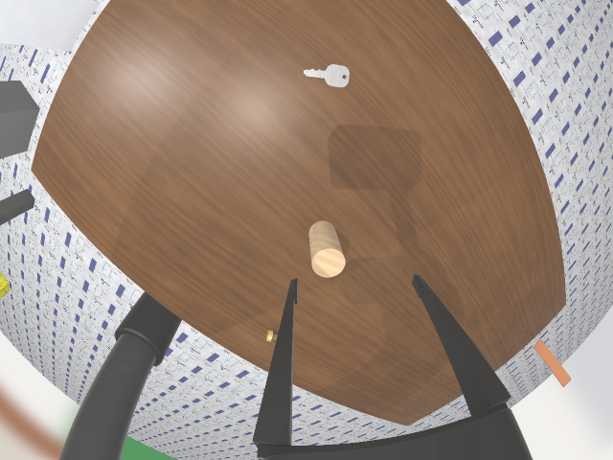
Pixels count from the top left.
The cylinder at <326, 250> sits 19.8 cm from the camera.
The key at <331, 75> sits 19.4 cm from the camera.
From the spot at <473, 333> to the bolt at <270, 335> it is 33.4 cm.
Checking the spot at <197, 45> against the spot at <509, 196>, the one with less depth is the spot at <197, 45>.
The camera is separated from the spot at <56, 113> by 18.3 cm.
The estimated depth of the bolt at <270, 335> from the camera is 29.7 cm.
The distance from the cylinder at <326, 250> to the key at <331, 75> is 15.3 cm.
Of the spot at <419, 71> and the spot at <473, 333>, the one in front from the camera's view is the spot at <419, 71>.
